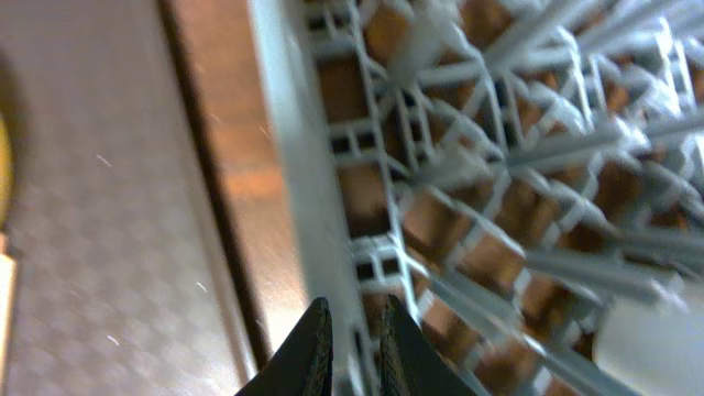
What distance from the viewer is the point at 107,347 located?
19.2 centimetres

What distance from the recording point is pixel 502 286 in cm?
19.9

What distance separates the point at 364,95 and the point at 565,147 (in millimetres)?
100

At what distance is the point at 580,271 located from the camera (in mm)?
151

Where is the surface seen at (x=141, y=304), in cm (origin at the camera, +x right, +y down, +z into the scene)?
(-11.3, 5.9, 19.3)

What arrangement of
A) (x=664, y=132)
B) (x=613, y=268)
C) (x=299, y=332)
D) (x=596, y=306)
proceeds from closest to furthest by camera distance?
(x=299, y=332), (x=613, y=268), (x=664, y=132), (x=596, y=306)

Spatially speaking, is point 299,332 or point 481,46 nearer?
point 299,332

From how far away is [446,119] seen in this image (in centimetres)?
19.5

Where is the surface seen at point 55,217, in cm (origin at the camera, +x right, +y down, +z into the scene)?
(-16.0, 1.1, 19.2)

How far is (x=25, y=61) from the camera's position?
0.194 m

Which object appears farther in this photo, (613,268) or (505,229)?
(505,229)

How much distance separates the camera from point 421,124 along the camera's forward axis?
193 mm

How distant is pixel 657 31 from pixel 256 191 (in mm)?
234

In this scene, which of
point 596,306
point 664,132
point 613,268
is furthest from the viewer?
point 596,306

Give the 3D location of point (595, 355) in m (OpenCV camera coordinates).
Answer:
(0.127, 0.082, 0.182)

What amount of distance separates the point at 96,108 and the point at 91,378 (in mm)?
147

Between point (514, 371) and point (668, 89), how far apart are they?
17.4 cm

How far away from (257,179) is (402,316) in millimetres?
139

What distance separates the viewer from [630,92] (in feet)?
0.637

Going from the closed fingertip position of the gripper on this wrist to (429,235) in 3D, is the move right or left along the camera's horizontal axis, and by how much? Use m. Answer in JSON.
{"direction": "right", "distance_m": 0.045}

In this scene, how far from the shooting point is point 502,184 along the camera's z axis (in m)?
0.196

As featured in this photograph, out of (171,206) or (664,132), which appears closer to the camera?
(664,132)

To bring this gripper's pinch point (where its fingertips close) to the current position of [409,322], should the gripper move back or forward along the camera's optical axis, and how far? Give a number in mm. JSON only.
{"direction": "back", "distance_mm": 19}

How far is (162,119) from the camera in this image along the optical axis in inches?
7.74

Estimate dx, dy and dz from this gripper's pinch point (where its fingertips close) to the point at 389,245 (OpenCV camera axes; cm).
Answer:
(2.2, -0.9, 9.4)

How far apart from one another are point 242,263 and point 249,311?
27 mm

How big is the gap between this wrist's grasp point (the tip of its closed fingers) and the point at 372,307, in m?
0.099
